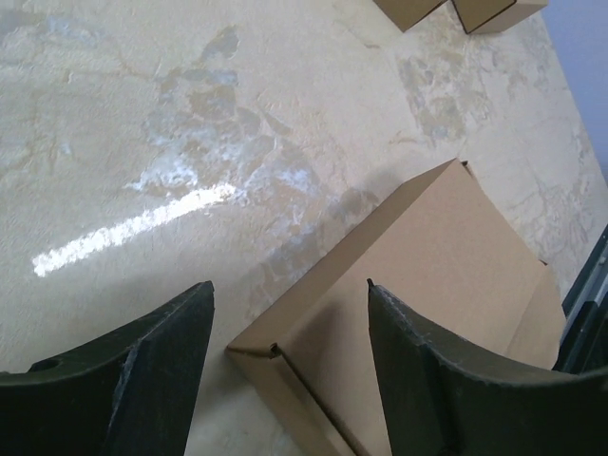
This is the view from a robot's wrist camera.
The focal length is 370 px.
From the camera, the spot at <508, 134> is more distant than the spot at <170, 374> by thirty centimetres.
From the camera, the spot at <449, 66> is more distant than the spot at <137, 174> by eighteen centimetres.
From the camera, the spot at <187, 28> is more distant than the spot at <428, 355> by twelve centimetres.
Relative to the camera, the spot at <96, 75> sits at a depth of seventeen centimetres.
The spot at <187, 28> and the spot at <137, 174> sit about nine centimetres from each other.
